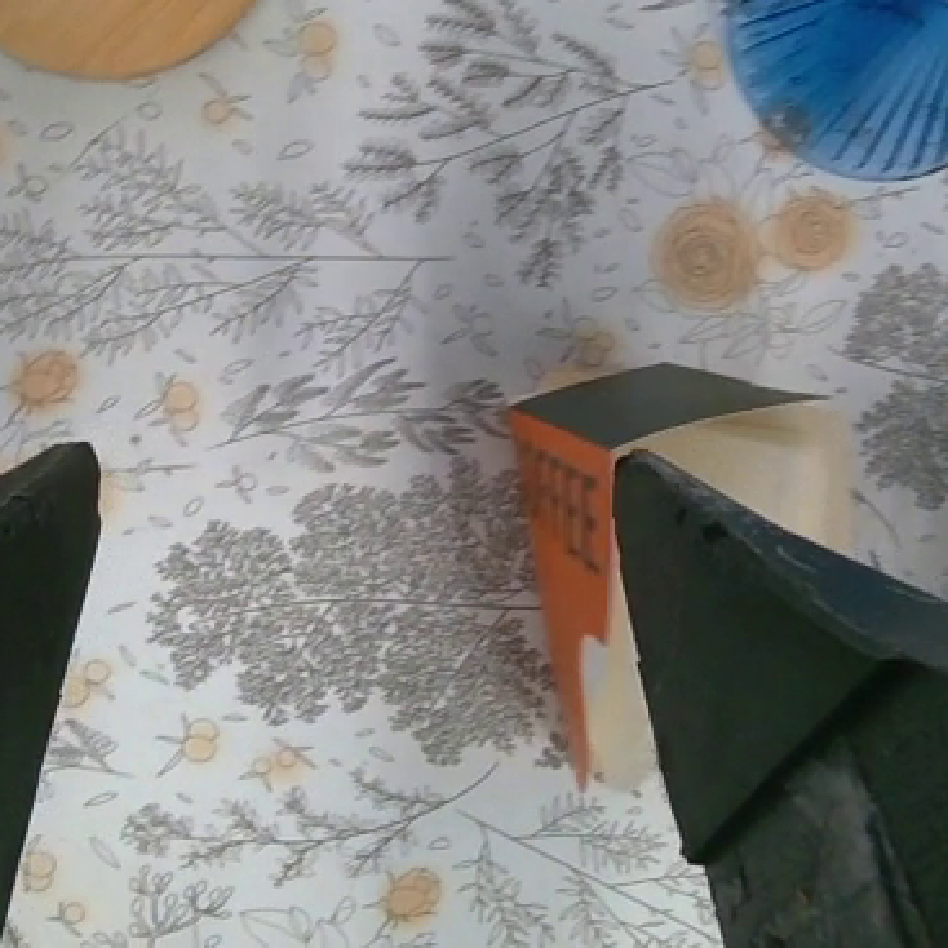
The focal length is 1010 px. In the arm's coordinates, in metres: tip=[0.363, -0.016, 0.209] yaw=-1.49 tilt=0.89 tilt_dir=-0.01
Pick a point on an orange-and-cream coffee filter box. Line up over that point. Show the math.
Orange-and-cream coffee filter box: pixel (776, 450)
Where the gripper would land: (294, 402)
Gap right in the picture: about 0.107 m
Gap up in the picture: about -0.005 m
Picture right, in the arm's axes = (cos(yaw), sin(yaw)) = (cos(-1.49), sin(-1.49)) = (0.081, -0.997)
Picture up, in the arm's axes = (-sin(yaw), cos(yaw)) = (0.997, 0.081)
Move = gap right * picture right + gap up * picture up = 0.107 * (0.081, -0.997) + (-0.005) * (0.997, 0.081) = (0.004, -0.107) m
Target = tip + move = (0.363, -0.016) + (0.004, -0.107) = (0.367, -0.123) m
Length of the move = sqrt(0.004^2 + (-0.107)^2) = 0.107 m
Lined up already (within 0.02 m)? 0.107 >= 0.02, so no
